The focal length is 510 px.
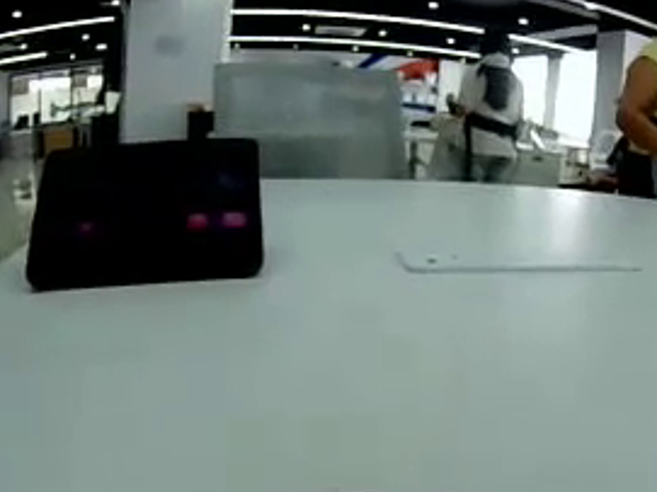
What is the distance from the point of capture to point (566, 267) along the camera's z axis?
21.48 inches

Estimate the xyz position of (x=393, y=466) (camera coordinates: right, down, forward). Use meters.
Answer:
(0.029, 0.105, 0.227)

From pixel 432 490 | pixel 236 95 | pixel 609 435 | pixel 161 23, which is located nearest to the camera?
pixel 432 490

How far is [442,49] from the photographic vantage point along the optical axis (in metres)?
5.620

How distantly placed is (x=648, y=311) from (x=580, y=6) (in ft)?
20.264

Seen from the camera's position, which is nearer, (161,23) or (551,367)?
(551,367)

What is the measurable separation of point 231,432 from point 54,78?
20.269 feet

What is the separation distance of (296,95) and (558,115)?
5295 millimetres

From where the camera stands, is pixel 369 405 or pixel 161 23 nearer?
pixel 369 405

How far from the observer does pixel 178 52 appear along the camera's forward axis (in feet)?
14.789

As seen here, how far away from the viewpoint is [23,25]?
16.784ft

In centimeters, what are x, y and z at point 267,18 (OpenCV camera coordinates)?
(-80.5, -276.6, 579.6)

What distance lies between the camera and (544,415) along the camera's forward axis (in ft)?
0.862

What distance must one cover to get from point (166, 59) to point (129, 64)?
35.7 cm

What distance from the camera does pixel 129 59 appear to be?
4.418m

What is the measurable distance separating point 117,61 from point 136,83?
0.746 metres

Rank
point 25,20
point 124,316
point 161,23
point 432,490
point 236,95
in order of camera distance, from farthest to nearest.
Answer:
point 25,20, point 161,23, point 236,95, point 124,316, point 432,490

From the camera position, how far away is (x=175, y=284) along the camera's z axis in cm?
46.2

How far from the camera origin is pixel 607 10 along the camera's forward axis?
4.842m

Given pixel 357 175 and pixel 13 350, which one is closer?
pixel 13 350

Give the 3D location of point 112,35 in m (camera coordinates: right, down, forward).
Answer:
(-2.495, -2.406, 5.123)

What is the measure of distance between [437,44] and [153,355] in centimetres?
601.7

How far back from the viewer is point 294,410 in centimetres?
27.2
